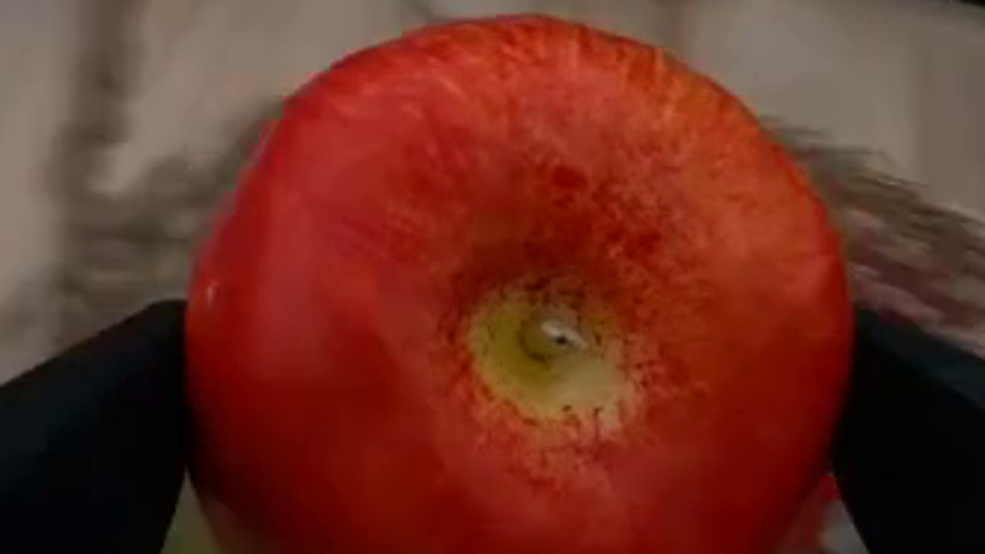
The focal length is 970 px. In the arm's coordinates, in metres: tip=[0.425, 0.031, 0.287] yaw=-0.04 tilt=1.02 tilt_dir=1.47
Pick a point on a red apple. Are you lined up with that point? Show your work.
Red apple: at (522, 358)
Spot straight below the gripper: (522, 354)
Gap right in the image ≈ -0.004 m
Gap up in the image ≈ -0.009 m
Image right, in the arm's axes = (cos(yaw), sin(yaw)) = (cos(-0.04), sin(-0.04)) = (0.999, -0.040)
Image up, in the arm's axes = (-sin(yaw), cos(yaw)) = (0.040, 0.999)
Move = gap right · image right + gap up · image up = -0.004 · (0.999, -0.040) + (-0.009) · (0.040, 0.999) = (-0.004, -0.009) m
Target = tip + move = (0.425, 0.031) + (-0.004, -0.009) = (0.421, 0.022) m
Distance to move = √((-0.004)² + (-0.009)²) = 0.010 m
Lined up (within 0.02 m)? 0.010 < 0.02, so yes
